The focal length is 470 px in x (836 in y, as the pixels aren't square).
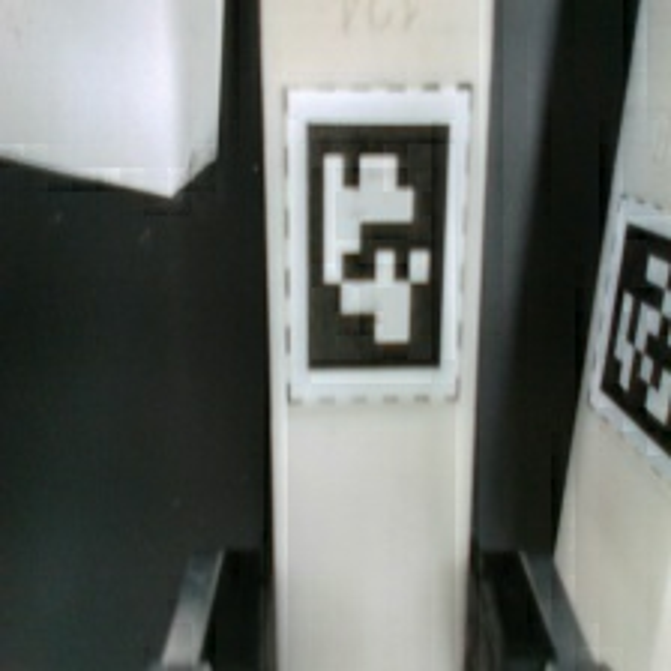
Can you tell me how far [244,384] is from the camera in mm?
101

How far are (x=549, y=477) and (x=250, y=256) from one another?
74 millimetres

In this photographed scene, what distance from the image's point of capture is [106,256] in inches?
3.75

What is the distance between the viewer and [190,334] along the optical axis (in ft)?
0.324

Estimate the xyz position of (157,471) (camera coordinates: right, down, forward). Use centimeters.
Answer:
(-4.0, 1.7, 10.3)

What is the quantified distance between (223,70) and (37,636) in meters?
0.082

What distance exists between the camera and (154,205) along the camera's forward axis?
0.310 ft

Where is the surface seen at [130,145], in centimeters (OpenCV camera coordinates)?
(-4.1, -2.0, 9.2)

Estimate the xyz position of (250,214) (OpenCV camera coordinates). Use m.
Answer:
(-0.018, -0.013, 0.096)

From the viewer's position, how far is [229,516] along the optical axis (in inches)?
4.16

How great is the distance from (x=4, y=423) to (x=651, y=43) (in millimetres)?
138

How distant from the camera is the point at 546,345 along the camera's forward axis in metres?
0.105

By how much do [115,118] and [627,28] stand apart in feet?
0.335

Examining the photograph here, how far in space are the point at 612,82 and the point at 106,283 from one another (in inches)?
4.17

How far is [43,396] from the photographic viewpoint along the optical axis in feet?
0.323

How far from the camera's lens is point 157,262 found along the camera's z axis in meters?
0.096

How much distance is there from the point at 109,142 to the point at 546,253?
3.55 inches

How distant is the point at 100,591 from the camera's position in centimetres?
10.6
